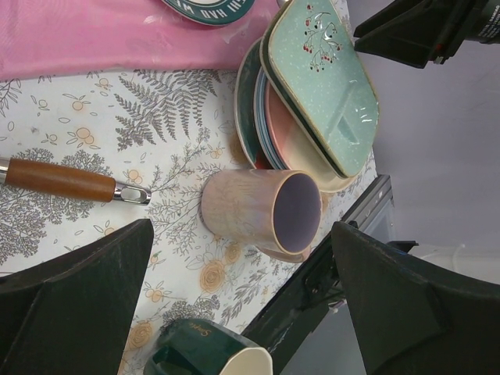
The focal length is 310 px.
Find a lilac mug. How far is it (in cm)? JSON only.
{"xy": [268, 210], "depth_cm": 28.6}
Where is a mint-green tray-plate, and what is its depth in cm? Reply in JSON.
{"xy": [315, 62], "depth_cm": 36.1}
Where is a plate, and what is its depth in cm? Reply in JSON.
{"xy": [298, 152], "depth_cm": 38.2}
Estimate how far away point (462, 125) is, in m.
0.59
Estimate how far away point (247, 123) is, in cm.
37.6
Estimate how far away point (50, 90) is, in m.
0.25
